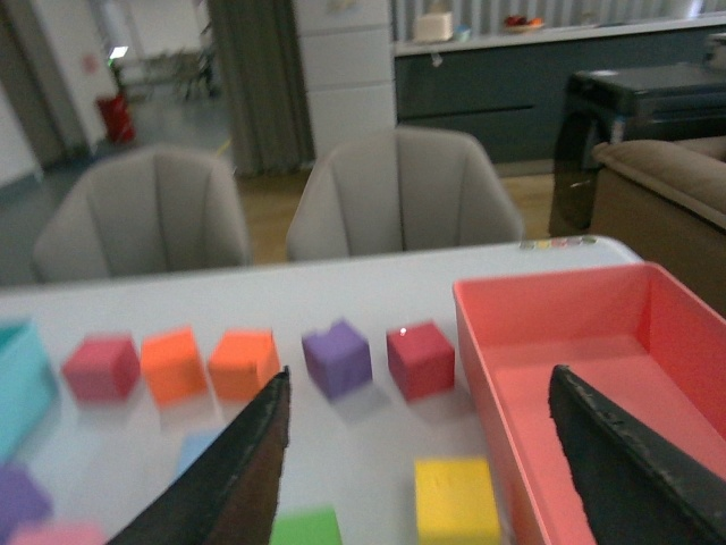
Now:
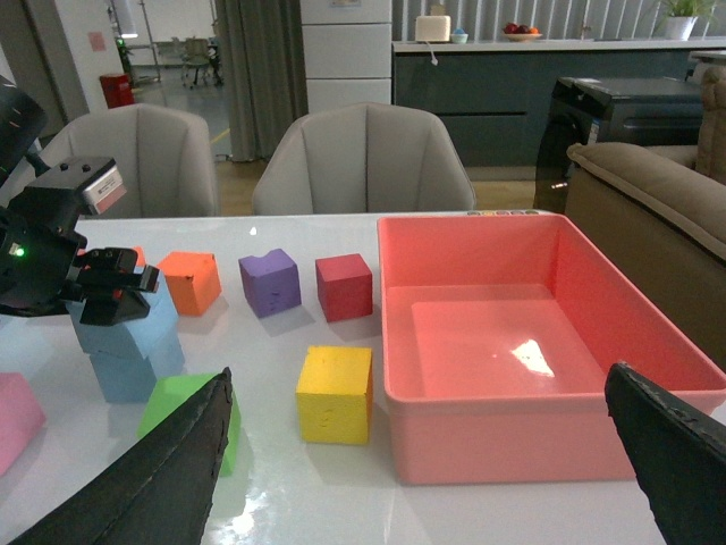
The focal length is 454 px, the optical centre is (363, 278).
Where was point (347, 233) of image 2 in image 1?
[398, 281]
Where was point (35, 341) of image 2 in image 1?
[91, 450]
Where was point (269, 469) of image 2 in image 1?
out of view
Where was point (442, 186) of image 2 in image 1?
[486, 215]
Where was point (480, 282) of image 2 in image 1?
[562, 338]
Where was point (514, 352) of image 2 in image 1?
hidden
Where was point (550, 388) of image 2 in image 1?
hidden
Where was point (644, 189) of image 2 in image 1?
[686, 191]
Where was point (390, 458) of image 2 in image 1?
out of view
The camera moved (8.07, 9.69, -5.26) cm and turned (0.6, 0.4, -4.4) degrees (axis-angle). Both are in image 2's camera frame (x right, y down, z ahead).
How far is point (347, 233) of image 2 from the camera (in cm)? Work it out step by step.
Same point in image 1: (398, 281)
Lens distortion: small
With the camera's turn undone = (398, 281) rotated by (-0.6, -0.4, 4.4) degrees = (394, 288)
Parallax in y = 288 - 233 = 55 px
Pixels from centre = 288 - 278 = 10 px
Depth = (focal length · move down - pixels from centre · move ahead) / parallax = (454 · 9.69 - 10 · (-5.26)) / 55 = (4399.26 - (-52.6)) / 55 = 4451.86 / 55 = 80.9 cm
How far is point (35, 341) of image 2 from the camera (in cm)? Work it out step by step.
Same point in image 1: (91, 450)
Lens distortion: small
With the camera's turn undone = (91, 450) rotated by (-0.6, -0.4, 4.4) degrees = (73, 434)
Parallax in y = 434 - 341 = 93 px
Pixels from centre = 434 - 278 = 156 px
Depth = (focal length · move down - pixels from centre · move ahead) / parallax = (454 · 9.69 - 156 · (-5.26)) / 93 = (4399.26 - (-820.56)) / 93 = 5219.82 / 93 = 56.1 cm
